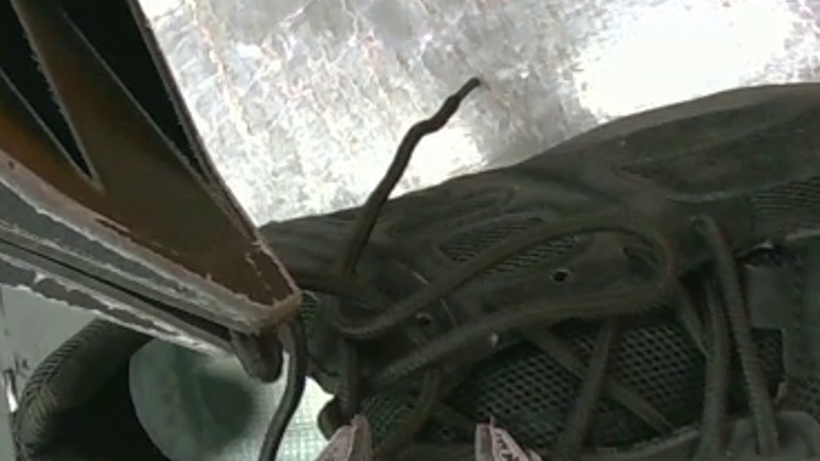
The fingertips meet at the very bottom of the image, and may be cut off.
Query: Would the tool's pointing direction hit within 31 mm of the shoe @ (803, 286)? Answer in JSON.
Result: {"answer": false}
